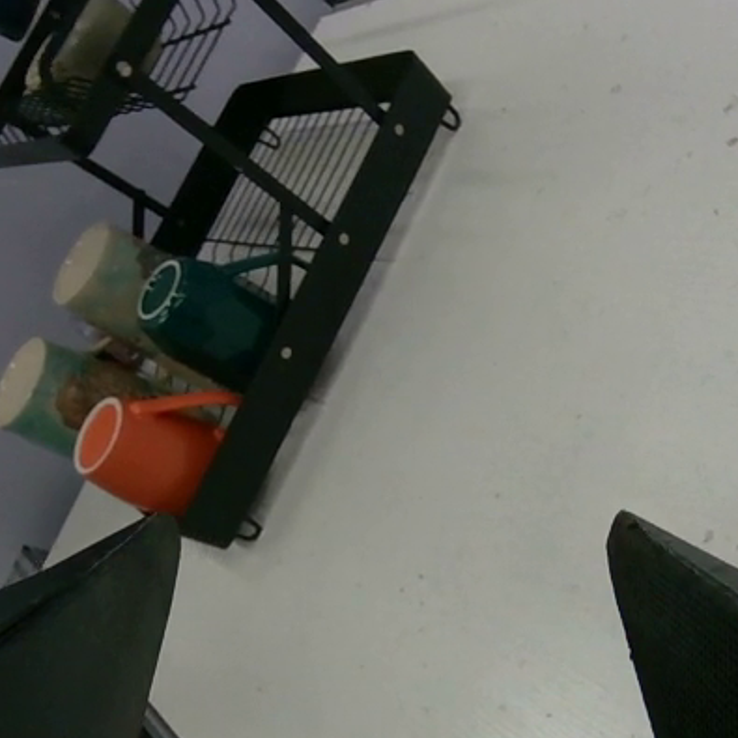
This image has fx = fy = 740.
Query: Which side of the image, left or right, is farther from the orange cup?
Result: right
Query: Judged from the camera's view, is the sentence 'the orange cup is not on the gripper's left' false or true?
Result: false
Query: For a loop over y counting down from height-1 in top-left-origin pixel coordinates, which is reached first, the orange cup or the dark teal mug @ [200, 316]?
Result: the orange cup
